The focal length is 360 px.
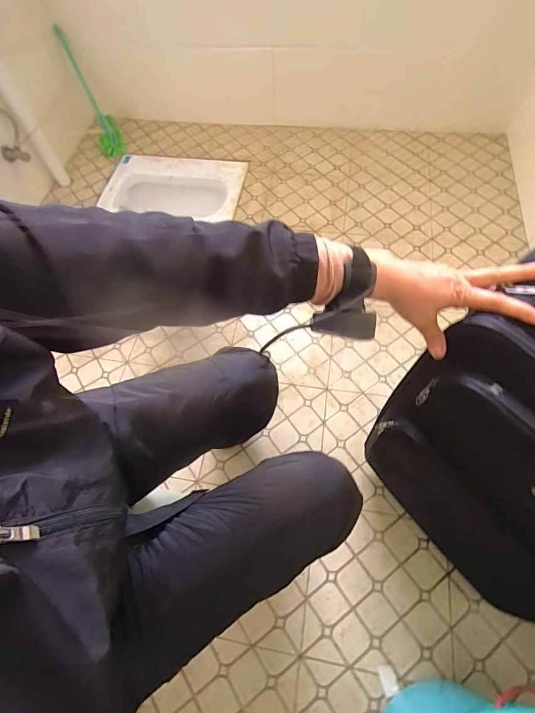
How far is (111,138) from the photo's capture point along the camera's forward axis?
1543mm

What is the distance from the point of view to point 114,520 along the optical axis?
268 millimetres

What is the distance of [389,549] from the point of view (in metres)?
0.83

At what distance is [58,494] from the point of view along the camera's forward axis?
233 mm

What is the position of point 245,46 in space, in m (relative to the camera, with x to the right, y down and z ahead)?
(-0.081, -1.161, 1.358)

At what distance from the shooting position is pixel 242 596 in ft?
1.48

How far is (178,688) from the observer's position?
733 mm

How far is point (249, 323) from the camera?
115.6 cm

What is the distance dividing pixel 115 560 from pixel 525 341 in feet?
1.36

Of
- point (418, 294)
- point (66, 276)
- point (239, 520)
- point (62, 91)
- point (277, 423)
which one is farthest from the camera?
point (62, 91)

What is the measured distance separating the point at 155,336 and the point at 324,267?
89.0cm

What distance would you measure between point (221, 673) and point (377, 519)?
0.46 meters

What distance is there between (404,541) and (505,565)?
12.12 inches

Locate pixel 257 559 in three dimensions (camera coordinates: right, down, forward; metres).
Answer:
(-0.013, 0.254, 0.453)

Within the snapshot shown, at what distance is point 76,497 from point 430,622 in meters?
0.84

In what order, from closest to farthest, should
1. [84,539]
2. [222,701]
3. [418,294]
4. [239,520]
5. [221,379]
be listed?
[84,539] < [418,294] < [239,520] < [221,379] < [222,701]

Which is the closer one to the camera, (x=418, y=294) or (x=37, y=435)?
(x=37, y=435)

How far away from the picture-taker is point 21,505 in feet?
0.69

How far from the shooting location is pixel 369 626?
0.77 m

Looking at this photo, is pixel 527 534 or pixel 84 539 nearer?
pixel 84 539

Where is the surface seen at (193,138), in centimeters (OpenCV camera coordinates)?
(-33.2, -97.7, 162.6)

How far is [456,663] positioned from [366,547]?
25.8cm
